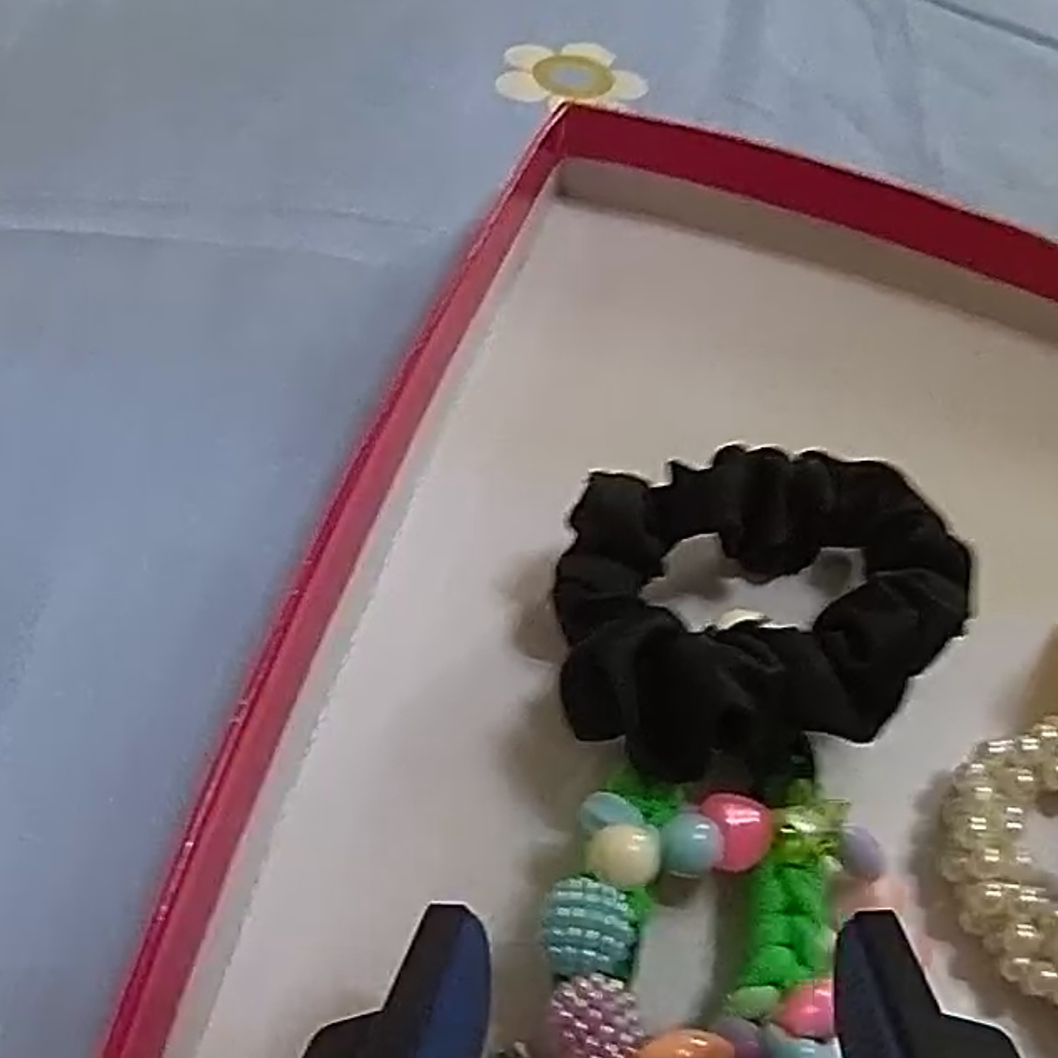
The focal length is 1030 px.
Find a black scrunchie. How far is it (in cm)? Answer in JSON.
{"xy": [685, 696], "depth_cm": 15.3}
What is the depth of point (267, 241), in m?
0.23
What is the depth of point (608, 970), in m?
0.14
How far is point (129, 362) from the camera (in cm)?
20.0
